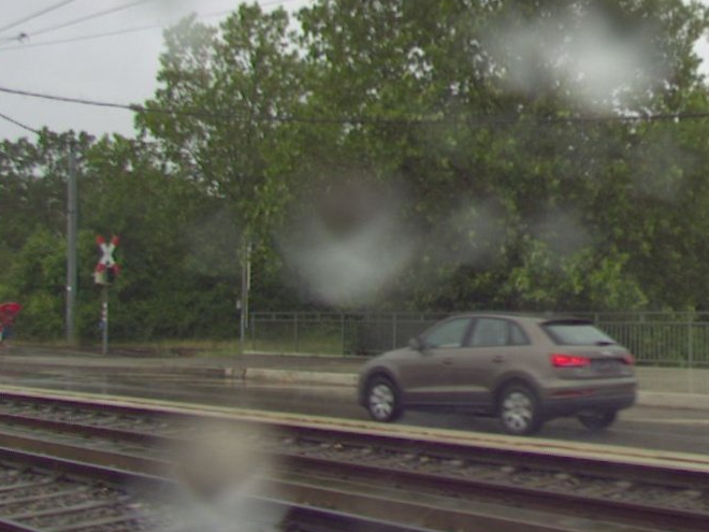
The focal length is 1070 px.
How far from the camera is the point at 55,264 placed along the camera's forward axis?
49529 mm

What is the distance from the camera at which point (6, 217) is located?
8363 centimetres

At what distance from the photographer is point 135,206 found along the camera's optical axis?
5005 cm

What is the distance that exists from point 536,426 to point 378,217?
57.0 feet

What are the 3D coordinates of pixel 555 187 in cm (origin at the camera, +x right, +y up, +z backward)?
(499, 189, -2610)

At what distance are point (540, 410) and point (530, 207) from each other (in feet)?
51.7

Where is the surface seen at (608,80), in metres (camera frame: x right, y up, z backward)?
(6.30, 4.49, -26.04)

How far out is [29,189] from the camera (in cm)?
8210

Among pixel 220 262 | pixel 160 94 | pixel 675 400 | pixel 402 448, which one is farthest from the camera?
pixel 220 262

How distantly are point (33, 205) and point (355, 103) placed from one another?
5698 cm

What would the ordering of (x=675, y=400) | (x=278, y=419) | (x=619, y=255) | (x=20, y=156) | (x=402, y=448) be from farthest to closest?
(x=20, y=156), (x=619, y=255), (x=278, y=419), (x=675, y=400), (x=402, y=448)

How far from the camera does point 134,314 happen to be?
47.8 metres

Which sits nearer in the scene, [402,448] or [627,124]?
[402,448]

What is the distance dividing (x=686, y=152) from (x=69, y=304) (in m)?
31.0

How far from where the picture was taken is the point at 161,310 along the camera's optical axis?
4750cm

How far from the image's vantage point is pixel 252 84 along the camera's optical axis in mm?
49119

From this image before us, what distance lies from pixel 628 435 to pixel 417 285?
1744 cm

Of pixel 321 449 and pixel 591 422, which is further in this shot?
pixel 591 422

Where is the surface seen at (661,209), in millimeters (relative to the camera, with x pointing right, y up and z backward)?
(7572, 1373, -25703)

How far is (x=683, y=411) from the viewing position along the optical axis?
12.4m

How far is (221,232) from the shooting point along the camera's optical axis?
5395 cm

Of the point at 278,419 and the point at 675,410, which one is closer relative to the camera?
the point at 675,410

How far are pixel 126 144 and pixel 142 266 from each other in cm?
525
